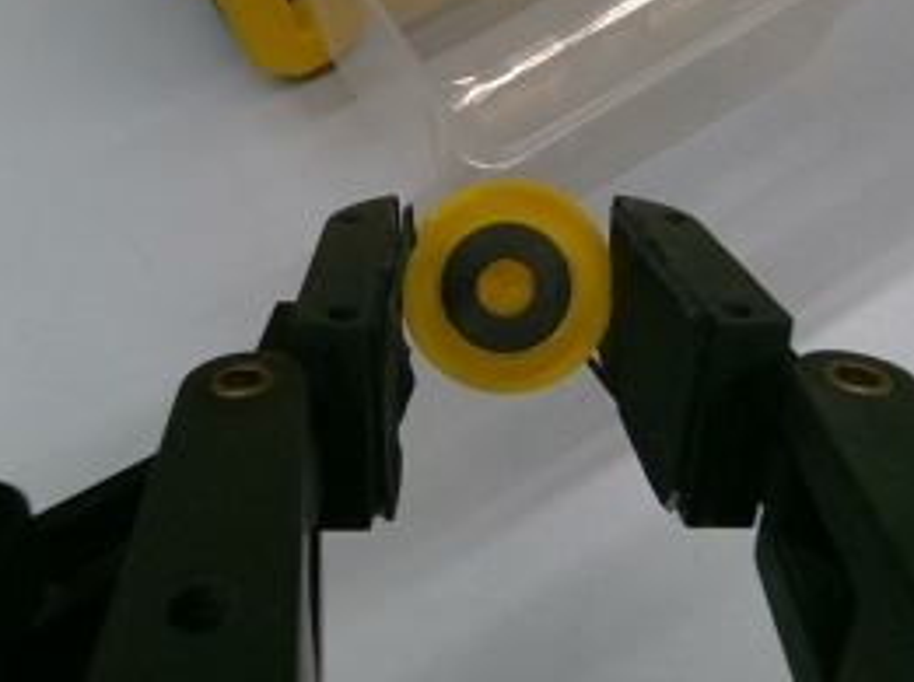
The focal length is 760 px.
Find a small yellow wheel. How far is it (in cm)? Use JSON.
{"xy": [509, 264], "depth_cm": 9.3}
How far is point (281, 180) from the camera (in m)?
0.232
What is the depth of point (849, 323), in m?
0.200
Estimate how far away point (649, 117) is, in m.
0.193
